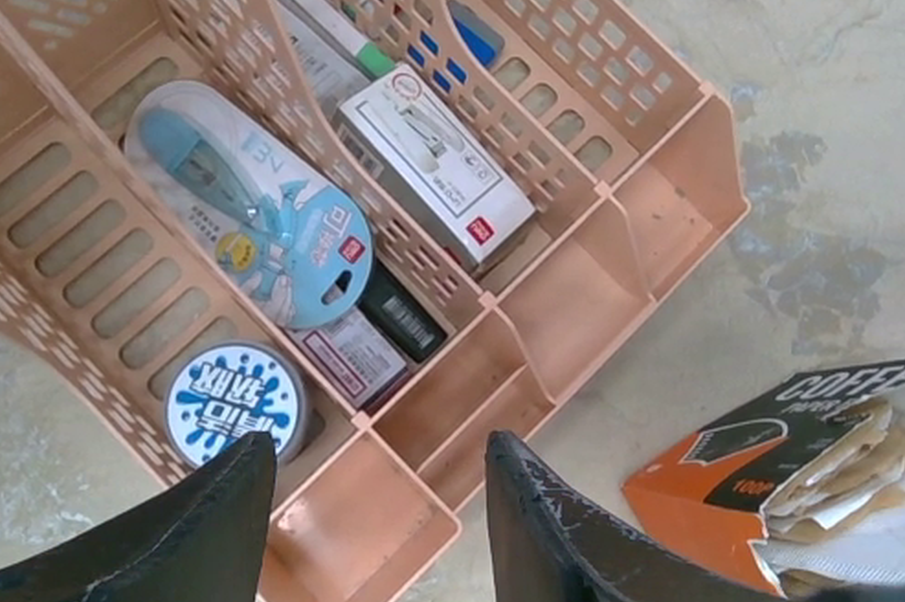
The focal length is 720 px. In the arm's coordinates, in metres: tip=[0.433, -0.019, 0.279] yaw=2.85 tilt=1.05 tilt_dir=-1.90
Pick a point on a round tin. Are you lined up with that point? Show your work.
Round tin: pixel (237, 401)
Where the gripper would land if lowered vertically: (366, 472)
Gap right in the image: about -0.060 m
Gap up in the image: about 0.031 m
Image right, in the arm's axes = (cos(yaw), sin(yaw)) = (cos(2.85), sin(2.85)) = (-0.958, 0.287)
Image up, in the arm's axes = (-sin(yaw), cos(yaw)) = (-0.287, -0.958)
Move = gap right * image right + gap up * image up = -0.060 * (-0.958, 0.287) + 0.031 * (-0.287, -0.958) = (0.049, -0.047) m
New position = tip + move = (0.433, -0.019) + (0.049, -0.047) = (0.482, -0.066) m
Distance to move = sqrt(0.049^2 + (-0.047)^2) = 0.068 m
Lined up (within 0.02 m)? 0.068 >= 0.02, so no
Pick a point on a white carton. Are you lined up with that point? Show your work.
White carton: pixel (439, 166)
Where the gripper would land if lowered vertically: (366, 472)
Gap right in the image: about 0.036 m
Gap up in the image: about 0.158 m
Image right, in the arm's axes = (cos(yaw), sin(yaw)) = (cos(2.85), sin(2.85)) = (-0.958, 0.287)
Image up, in the arm's axes = (-sin(yaw), cos(yaw)) = (-0.287, -0.958)
Move = gap right * image right + gap up * image up = 0.036 * (-0.958, 0.287) + 0.158 * (-0.287, -0.958) = (-0.080, -0.141) m
New position = tip + move = (0.433, -0.019) + (-0.080, -0.141) = (0.353, -0.160) m
Distance to move = sqrt((-0.080)^2 + (-0.141)^2) = 0.162 m
Lined up (within 0.02 m)? 0.162 >= 0.02, so no
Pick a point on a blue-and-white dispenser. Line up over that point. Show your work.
Blue-and-white dispenser: pixel (252, 195)
Where the gripper would land if lowered vertically: (366, 472)
Gap right in the image: about -0.065 m
Gap up in the image: about 0.147 m
Image right, in the arm's axes = (cos(yaw), sin(yaw)) = (cos(2.85), sin(2.85)) = (-0.958, 0.287)
Image up, in the arm's axes = (-sin(yaw), cos(yaw)) = (-0.287, -0.958)
Move = gap right * image right + gap up * image up = -0.065 * (-0.958, 0.287) + 0.147 * (-0.287, -0.958) = (0.020, -0.159) m
New position = tip + move = (0.433, -0.019) + (0.020, -0.159) = (0.453, -0.178) m
Distance to move = sqrt(0.020^2 + (-0.159)^2) = 0.160 m
Lined up before moving (within 0.02 m)? 0.160 >= 0.02, so no
